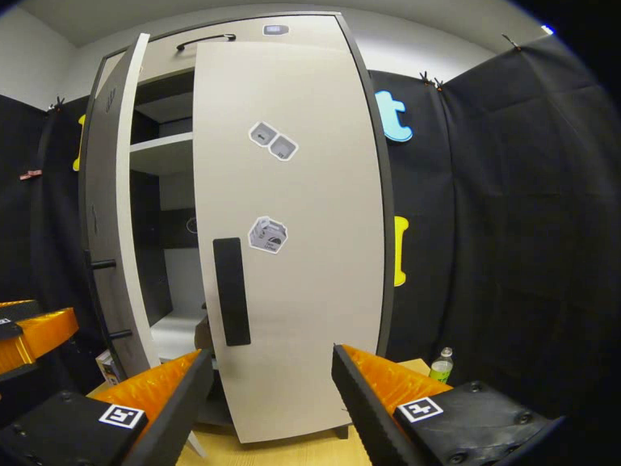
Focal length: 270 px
| depth offset the point at [193, 283] relative to the small box seen at [106, 364] (m) | 0.281 |
| camera range to the point at [147, 273] (m) | 0.553 |
| the green bottle seen at [441, 364] depth (from camera) (m) | 0.582 |
